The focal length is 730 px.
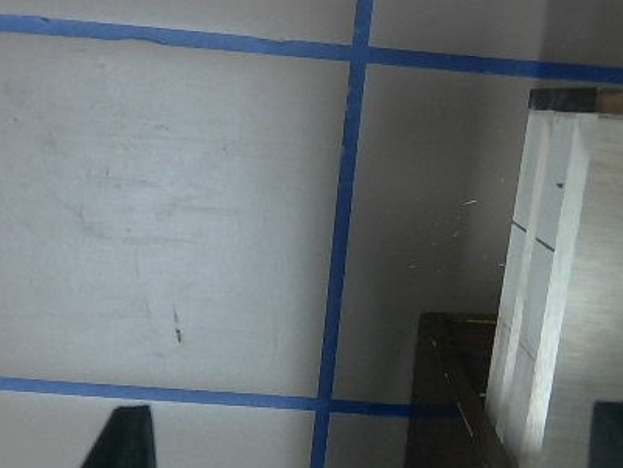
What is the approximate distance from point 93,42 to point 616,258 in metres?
0.319

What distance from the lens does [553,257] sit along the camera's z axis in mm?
296

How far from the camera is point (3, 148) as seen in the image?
17.96 inches

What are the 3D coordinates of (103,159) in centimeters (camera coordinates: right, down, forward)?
(-13.1, -4.7, 45.8)

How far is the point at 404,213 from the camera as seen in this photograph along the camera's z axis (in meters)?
0.469

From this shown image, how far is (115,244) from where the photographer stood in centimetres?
47.3

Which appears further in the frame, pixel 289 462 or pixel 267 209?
pixel 289 462

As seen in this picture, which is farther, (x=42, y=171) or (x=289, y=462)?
(x=289, y=462)

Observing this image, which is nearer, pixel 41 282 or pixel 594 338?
pixel 594 338

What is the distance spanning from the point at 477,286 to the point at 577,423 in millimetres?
134

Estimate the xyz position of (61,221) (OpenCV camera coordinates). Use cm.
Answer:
(-16.1, -0.8, 46.9)

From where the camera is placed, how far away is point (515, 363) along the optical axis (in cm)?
33.2

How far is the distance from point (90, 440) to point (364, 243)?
9.34 inches

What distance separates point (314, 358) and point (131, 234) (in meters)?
0.148

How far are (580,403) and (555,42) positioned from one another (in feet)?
0.713

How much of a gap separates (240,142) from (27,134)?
13.2 centimetres

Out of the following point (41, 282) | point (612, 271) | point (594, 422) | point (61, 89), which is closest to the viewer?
point (594, 422)

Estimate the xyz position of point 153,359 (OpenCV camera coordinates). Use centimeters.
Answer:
(-10.7, 8.5, 49.5)

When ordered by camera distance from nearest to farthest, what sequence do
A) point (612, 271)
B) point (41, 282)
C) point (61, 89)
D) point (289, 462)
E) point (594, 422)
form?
point (594, 422), point (612, 271), point (61, 89), point (41, 282), point (289, 462)

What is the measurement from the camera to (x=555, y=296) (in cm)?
29.8

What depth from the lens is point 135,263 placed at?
18.76 inches

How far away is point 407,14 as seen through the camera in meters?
0.437

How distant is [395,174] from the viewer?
18.21 inches
